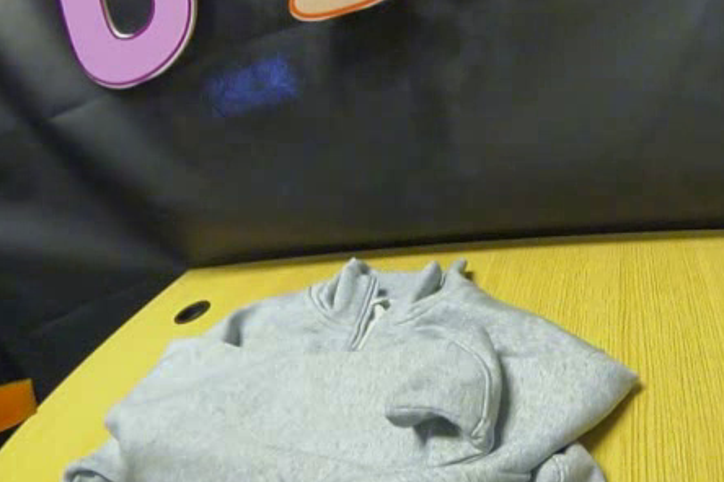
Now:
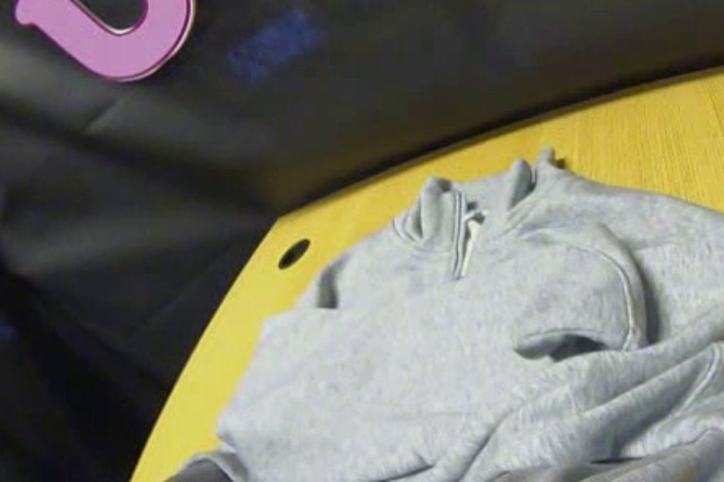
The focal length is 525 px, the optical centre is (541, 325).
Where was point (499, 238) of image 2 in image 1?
[397, 325]
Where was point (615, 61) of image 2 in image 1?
[542, 196]
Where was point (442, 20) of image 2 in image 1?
[413, 125]
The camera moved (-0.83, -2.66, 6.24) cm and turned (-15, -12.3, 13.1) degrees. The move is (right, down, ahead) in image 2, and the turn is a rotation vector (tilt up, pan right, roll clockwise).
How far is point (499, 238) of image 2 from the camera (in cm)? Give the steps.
Same point in image 1: (397, 325)
Lens distortion: too large to triangulate
Estimated depth ≈ 41.5 cm
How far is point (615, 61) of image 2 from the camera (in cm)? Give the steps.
Same point in image 1: (542, 196)
Lens distortion: too large to triangulate
Estimated depth ≈ 45.7 cm
